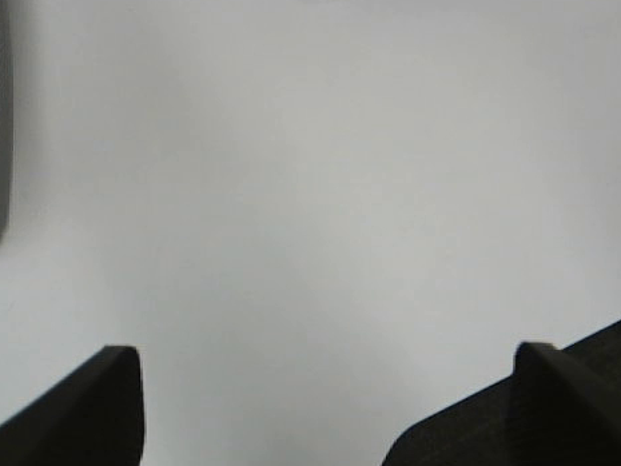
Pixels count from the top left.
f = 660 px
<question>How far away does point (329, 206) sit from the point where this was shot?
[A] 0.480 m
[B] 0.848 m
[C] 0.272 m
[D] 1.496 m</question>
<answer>[A]</answer>
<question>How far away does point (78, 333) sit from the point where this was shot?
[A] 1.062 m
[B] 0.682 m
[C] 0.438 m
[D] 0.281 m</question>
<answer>[C]</answer>
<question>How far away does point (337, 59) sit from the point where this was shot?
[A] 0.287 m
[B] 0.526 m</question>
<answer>[B]</answer>
